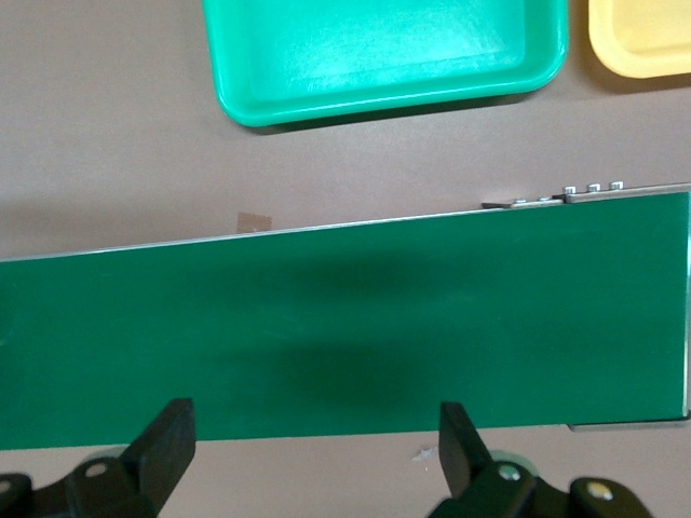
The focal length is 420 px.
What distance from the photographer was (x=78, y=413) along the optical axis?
31.6 centimetres

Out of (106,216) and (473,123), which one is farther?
(106,216)

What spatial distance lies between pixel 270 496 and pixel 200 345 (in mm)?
194

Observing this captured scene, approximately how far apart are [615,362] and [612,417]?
0.039 metres

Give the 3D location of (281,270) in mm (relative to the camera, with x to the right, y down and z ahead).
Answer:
(-45, 6, 282)

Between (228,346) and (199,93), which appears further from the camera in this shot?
(199,93)

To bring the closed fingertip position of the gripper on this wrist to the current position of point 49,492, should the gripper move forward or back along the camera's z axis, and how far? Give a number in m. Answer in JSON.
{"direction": "back", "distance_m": 0.059}

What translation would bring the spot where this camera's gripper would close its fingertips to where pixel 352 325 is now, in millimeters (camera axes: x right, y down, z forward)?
(14, -16, 120)

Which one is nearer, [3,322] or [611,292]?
[611,292]

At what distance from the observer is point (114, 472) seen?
0.347 feet

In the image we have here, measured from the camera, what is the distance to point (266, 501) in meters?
0.396

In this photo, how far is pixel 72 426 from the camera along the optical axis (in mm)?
318

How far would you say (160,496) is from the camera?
0.122 meters

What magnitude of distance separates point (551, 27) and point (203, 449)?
451mm

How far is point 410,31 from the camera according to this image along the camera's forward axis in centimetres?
31.2

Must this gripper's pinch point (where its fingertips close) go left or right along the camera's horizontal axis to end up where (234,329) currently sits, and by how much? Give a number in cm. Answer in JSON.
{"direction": "left", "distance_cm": 6.9}

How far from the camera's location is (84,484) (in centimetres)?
10.0

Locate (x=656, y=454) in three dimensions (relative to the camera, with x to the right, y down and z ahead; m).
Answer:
(0.263, 0.165, 0.353)

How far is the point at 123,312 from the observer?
0.297 m

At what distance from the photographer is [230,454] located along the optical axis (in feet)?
1.283

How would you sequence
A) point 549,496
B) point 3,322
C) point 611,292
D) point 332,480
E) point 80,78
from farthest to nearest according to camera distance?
point 332,480, point 80,78, point 3,322, point 611,292, point 549,496

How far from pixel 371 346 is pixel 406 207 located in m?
0.118

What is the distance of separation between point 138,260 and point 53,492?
20.7 cm

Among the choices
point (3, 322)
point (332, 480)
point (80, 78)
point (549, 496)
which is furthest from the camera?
point (332, 480)

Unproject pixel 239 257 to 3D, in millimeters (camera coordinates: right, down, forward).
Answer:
(-74, -2, 283)

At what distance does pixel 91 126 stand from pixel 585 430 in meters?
0.447

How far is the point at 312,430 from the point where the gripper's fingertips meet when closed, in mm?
149
